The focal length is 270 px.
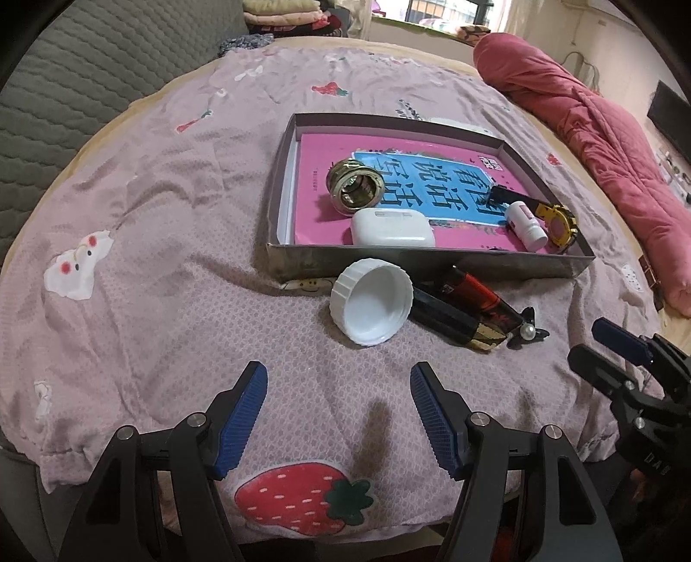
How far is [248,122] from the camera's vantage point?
0.965ft

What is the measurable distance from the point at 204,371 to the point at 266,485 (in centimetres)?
7.3

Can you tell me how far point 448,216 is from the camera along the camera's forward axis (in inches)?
8.53

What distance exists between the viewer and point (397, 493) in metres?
0.12

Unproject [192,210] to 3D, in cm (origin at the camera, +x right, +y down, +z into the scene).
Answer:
(-13.7, -7.9, 20.8)

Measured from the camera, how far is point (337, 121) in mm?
276

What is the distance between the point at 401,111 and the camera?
371 millimetres

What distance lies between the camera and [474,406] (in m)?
0.14

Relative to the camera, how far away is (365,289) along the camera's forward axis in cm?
15.1

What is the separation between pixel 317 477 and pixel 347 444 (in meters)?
0.03

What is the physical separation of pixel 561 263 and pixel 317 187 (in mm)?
231

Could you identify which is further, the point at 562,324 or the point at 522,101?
the point at 522,101

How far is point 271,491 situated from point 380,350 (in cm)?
10.7

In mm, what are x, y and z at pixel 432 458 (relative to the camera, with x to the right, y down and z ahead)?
(52, 93, 126)

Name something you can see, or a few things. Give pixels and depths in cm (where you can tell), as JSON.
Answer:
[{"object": "red quilt", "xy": [604, 142]}, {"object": "strawberry-print sheet", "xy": [151, 216], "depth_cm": 19.7}]

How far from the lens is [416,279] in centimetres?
17.8

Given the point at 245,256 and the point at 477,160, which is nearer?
the point at 245,256

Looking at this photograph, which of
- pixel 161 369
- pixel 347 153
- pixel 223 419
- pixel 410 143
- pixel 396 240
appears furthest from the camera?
pixel 410 143
